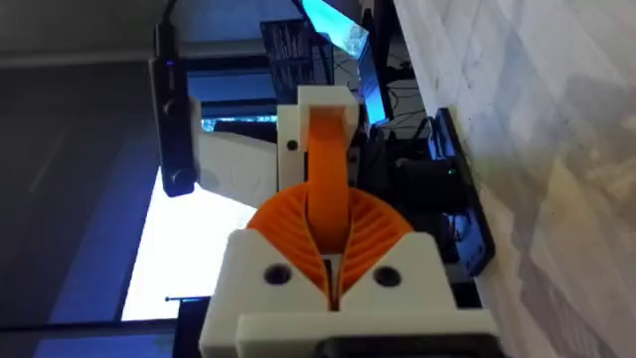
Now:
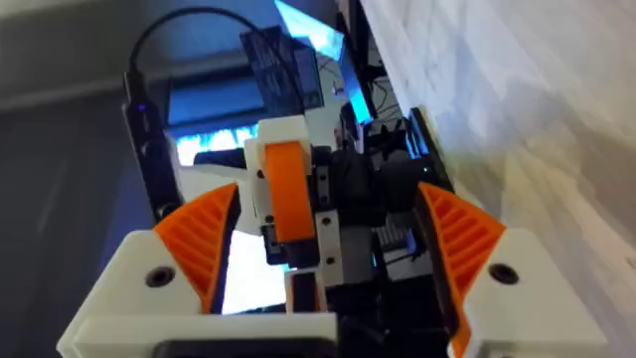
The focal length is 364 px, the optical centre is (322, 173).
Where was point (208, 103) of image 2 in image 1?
[217, 88]
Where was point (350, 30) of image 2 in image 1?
[376, 27]
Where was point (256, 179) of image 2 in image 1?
[285, 151]
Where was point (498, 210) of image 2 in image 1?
[532, 219]
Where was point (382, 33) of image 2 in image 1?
[414, 30]
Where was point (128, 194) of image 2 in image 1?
[126, 168]
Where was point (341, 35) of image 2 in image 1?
[366, 32]
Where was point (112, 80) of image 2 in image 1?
[125, 51]
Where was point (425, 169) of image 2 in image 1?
[450, 171]
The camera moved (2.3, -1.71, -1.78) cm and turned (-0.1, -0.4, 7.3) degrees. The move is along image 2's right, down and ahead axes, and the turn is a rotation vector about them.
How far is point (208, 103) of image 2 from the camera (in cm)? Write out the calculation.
Match in image 1: (217, 88)
Lens distortion: small
Corrected for the turn = (217, 88) rotated by (0.1, 0.4, -7.3) degrees = (210, 101)
Shift in x = 210 − 208 = 2 px, too small to triangulate
Depth ≈ 374.0 cm
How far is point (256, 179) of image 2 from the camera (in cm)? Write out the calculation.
Match in image 1: (285, 151)
Lens distortion: small
Corrected for the turn = (285, 151) rotated by (0.1, 0.4, -7.3) degrees = (285, 155)
Shift in x = 285 − 256 = 29 px
Pixels from centre = 285 − 322 = -37 px
Depth = (focal length × move right − pixels from centre × move ahead) / shift = (364 × 2.3 − (-37) × (-1.78)) / 29 = (837.2 − 65.86) / 29 = 771.34 / 29 = 26.6 cm
